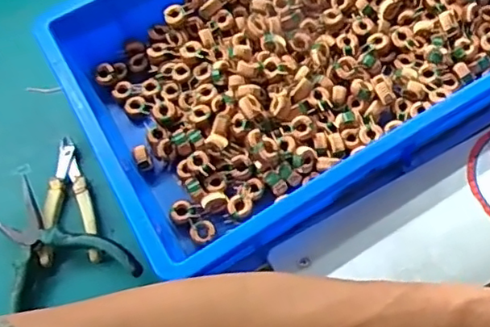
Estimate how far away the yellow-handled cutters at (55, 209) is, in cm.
51.4
